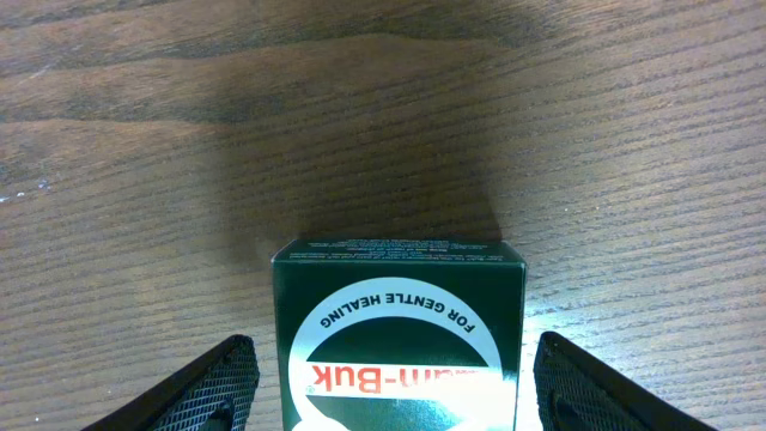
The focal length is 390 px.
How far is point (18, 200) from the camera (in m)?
0.123
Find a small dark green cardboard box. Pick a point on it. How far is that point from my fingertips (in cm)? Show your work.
Where the fingertips would meet: pixel (381, 354), depth ≈ 9.5 cm
Small dark green cardboard box: pixel (400, 310), depth ≈ 9.4 cm
Forward = object depth - fingertip depth = 9.4 - 9.5 = -0.1 cm
Right of the fingertips ≈ 0.4 cm
Down from the fingertips ≈ -1.1 cm
Distance = sqrt(forward^2 + right^2 + down^2) = sqrt((-0.1)^2 + 0.4^2 + (-1.1)^2) = 1.2 cm
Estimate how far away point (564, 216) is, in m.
0.115
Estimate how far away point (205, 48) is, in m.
0.112
